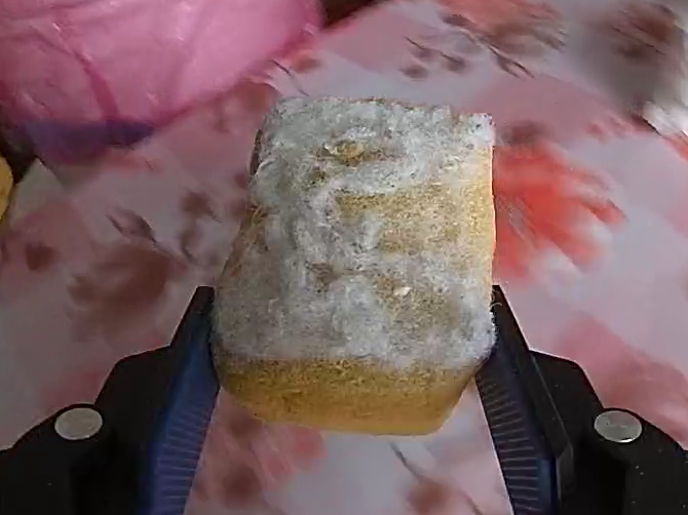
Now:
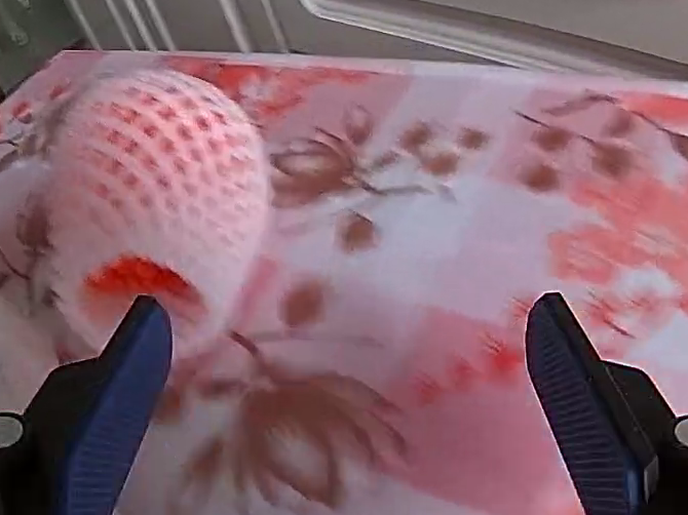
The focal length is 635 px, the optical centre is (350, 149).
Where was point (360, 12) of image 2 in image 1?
out of view
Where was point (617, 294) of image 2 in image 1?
out of view
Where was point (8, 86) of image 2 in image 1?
out of view
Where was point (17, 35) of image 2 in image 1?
out of view
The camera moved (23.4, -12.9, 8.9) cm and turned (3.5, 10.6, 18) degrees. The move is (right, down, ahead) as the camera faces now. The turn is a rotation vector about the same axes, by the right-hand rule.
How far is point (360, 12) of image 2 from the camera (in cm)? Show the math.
Same point in image 1: out of view, so can't triangulate
Depth by eye ≈ 54.9 cm
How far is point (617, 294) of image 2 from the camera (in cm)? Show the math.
Same point in image 1: out of view, so can't triangulate
Depth by eye ≈ 17.5 cm
